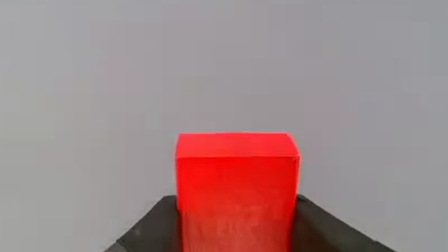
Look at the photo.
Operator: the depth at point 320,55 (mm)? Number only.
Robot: 181
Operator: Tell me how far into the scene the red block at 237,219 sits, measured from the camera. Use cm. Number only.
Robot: 9.1
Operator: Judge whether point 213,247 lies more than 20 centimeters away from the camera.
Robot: Nope
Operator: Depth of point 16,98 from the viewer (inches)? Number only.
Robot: 6.5
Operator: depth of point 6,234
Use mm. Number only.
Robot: 158
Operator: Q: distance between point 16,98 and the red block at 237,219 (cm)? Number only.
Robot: 13.2
